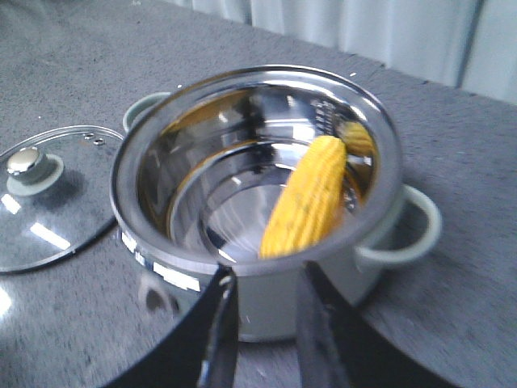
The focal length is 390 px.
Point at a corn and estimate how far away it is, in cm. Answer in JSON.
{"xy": [308, 206], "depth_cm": 31.8}
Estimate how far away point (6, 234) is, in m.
0.468
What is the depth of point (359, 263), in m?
0.269
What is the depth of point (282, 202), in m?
0.332
